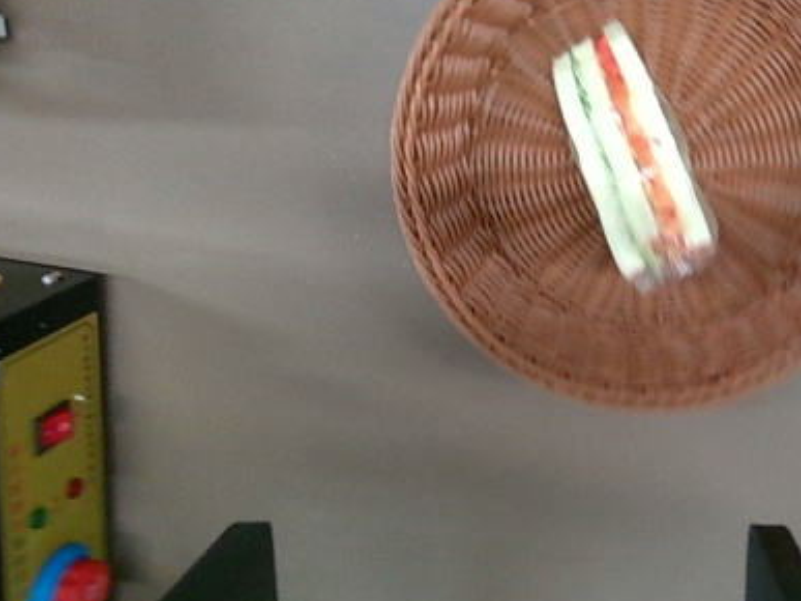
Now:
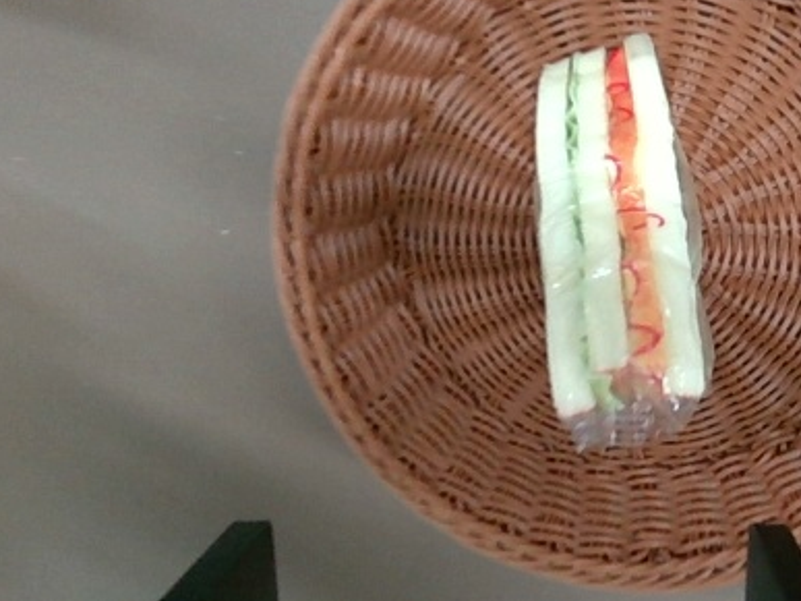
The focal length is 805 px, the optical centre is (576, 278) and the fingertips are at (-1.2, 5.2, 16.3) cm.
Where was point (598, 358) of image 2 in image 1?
[639, 235]
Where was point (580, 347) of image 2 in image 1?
[626, 231]
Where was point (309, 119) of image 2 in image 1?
[407, 138]
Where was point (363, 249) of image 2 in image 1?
[460, 219]
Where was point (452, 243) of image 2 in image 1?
[519, 200]
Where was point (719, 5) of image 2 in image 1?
out of view
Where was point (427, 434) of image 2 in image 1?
[536, 336]
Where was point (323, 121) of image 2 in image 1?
[417, 137]
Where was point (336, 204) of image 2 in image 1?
[436, 192]
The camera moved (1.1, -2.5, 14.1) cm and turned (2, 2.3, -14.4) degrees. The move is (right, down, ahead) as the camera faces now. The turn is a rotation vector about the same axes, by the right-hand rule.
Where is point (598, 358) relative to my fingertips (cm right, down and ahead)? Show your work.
Match in image 1: (639, 235)
Lens distortion: small
Without the rotation = (639, 235) rotated by (-2, -2.3, 14.4) degrees = (612, 276)
Disparity in y = 276 − 358 = -82 px
Pixels from centre = 276 − 278 = -2 px
Depth = (focal length × move down − pixels from centre × move ahead) ÷ disparity = (805 × (-2.5) − (-2) × 14.1) ÷ (-82) = (-2012.5 − (-28.2)) ÷ (-82) = -1984.3 ÷ (-82) = 24.2 cm
Right of the camera = (x − centre x) × depth ÷ focal length = (598 − 576) × 24.2 ÷ 805 = 0.7 cm
Down from the camera = (y − centre y) × depth ÷ focal length = (358 − 278) × 24.2 ÷ 805 = 2.4 cm
Offset = (right, down, depth) − fingertips = (0.7, 2.4, 24.2) − (-1.2, 5.2, 16.3) = (1.9, -2.8, 7.9) cm
If I closed now, would that point be between the fingertips? no
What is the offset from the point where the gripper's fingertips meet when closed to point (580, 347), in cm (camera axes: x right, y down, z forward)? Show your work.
Match in image 1: (626, 231)
Lens distortion: small
Without the rotation = (626, 231) rotated by (-2, -2.3, 14.4) degrees = (600, 269)
Disparity in y = 269 − 347 = -78 px
Pixels from centre = 269 − 278 = -9 px
Depth = (focal length × move down − pixels from centre × move ahead) ÷ disparity = (805 × (-2.5) − (-9) × 14.1) ÷ (-78) = (-2012.5 − (-126.9)) ÷ (-78) = -1885.6 ÷ (-78) = 24.2 cm
Right of the camera = (x − centre x) × depth ÷ focal length = (580 − 576) × 24.2 ÷ 805 = 0.1 cm
Down from the camera = (y − centre y) × depth ÷ focal length = (347 − 278) × 24.2 ÷ 805 = 2.1 cm
Offset = (right, down, depth) − fingertips = (0.1, 2.1, 24.2) − (-1.2, 5.2, 16.3) = (1.3, -3.1, 7.9) cm
If I closed now, would that point be between the fingertips? no
